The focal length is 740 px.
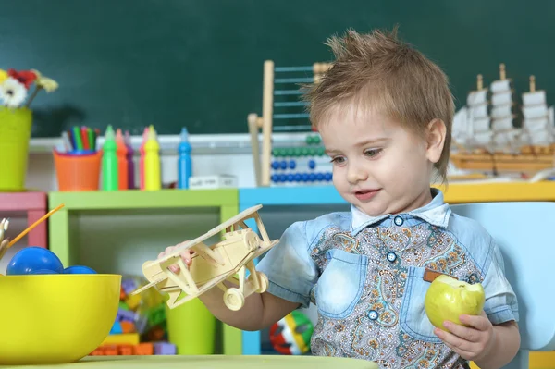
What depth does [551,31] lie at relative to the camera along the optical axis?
248 centimetres

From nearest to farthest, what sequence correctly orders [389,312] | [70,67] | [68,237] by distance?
[389,312]
[68,237]
[70,67]

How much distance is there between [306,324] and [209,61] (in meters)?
0.93

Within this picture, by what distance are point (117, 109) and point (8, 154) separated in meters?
0.43

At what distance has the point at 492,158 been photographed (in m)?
2.35

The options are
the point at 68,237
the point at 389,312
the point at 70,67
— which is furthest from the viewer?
the point at 70,67

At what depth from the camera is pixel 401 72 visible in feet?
3.53

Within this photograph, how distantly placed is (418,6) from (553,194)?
2.77ft

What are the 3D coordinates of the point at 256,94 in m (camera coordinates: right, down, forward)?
(-0.07, -0.30, 2.45)

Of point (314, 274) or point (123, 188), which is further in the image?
point (123, 188)

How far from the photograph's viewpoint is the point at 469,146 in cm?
234

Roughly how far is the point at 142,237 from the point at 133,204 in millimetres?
506

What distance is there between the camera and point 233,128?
7.98 ft

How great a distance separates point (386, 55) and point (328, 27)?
1404mm

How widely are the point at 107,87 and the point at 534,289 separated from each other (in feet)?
5.66

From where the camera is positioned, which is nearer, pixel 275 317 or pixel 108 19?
pixel 275 317

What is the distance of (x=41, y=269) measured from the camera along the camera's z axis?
0.71 metres

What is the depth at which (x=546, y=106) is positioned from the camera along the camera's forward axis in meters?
2.36

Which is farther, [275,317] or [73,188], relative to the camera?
[73,188]

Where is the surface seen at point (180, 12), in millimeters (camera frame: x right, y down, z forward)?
(-321, -571, 2463)

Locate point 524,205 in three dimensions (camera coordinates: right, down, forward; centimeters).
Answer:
(36, 3, 108)

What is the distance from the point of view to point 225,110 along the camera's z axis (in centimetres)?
244

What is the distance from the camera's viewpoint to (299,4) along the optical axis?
2467 millimetres
